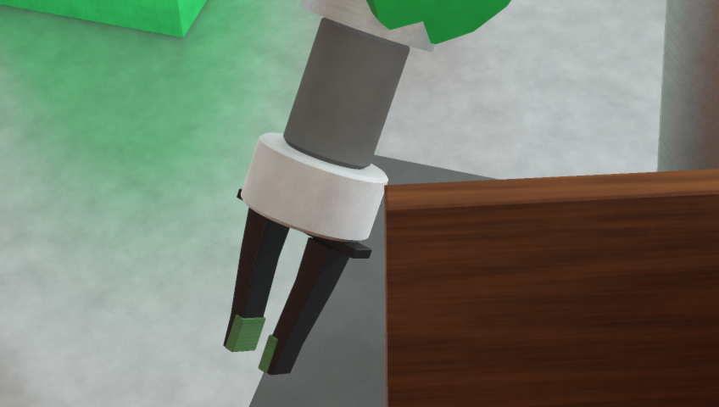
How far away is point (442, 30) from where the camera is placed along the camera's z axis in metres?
0.70

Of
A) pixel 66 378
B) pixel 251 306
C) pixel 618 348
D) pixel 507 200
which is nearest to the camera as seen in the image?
pixel 507 200

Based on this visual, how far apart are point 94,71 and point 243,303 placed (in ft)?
6.62

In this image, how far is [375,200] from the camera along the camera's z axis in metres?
0.72

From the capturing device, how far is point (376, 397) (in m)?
1.01

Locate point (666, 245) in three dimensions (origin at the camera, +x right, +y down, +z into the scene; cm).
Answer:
(12.8, 1.7, 52.7)

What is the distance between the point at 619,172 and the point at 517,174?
0.20 metres

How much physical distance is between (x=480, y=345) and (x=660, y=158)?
0.32 meters

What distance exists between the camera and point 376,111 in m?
0.71

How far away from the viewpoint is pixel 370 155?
0.72 m

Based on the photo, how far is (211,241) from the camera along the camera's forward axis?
2.34 meters

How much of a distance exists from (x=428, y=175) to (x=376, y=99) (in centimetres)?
48.2

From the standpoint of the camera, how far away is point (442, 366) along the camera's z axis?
1.905 ft

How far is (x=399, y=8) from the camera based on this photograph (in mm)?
671

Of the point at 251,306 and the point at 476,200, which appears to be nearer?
the point at 476,200

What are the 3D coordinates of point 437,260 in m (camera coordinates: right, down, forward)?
(0.032, 0.024, 0.527)

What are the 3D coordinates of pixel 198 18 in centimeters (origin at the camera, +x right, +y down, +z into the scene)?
(-35.4, -40.8, 279.4)

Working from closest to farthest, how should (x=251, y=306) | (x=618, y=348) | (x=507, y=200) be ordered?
(x=507, y=200)
(x=618, y=348)
(x=251, y=306)

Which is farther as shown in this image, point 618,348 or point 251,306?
point 251,306

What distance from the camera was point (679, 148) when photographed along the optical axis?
31.65 inches

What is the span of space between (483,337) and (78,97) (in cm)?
216.7

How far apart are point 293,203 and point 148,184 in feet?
5.86
